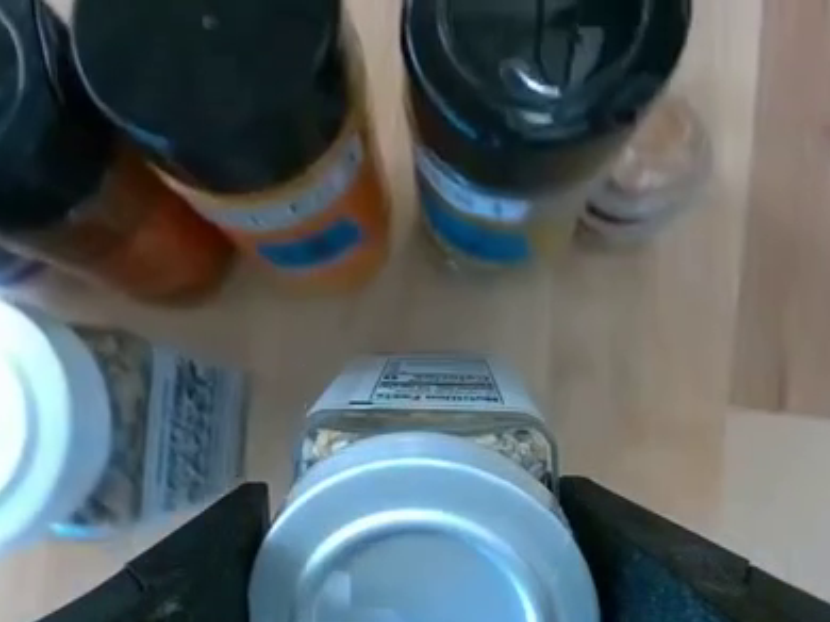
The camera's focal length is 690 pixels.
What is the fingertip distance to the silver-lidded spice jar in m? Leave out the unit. 0.029
